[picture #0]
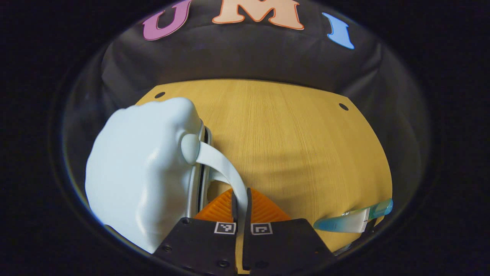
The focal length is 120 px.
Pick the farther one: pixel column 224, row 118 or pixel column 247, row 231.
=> Pixel column 224, row 118 is further.
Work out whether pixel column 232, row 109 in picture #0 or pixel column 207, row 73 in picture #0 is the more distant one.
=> The more distant is pixel column 207, row 73 in picture #0.
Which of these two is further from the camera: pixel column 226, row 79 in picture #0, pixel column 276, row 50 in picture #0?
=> My answer is pixel column 226, row 79 in picture #0.
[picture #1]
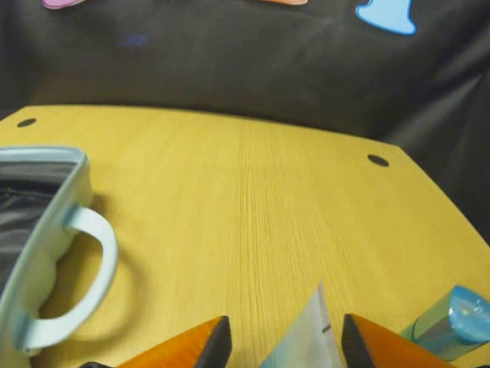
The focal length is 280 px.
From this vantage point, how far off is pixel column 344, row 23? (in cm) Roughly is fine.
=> About 49 centimeters from the camera.
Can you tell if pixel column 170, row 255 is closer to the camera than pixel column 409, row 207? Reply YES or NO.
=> YES
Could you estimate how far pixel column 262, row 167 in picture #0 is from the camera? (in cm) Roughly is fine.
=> 24 centimeters or so.
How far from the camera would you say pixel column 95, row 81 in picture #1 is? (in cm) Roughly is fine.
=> Estimated at 55 centimeters.
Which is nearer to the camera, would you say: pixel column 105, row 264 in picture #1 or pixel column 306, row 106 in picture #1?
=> pixel column 105, row 264 in picture #1
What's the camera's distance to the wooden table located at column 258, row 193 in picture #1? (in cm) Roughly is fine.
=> 37 centimeters.
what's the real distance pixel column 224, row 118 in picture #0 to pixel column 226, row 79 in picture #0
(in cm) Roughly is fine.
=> About 31 centimeters apart.
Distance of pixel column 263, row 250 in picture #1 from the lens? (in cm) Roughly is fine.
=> Estimated at 28 centimeters.
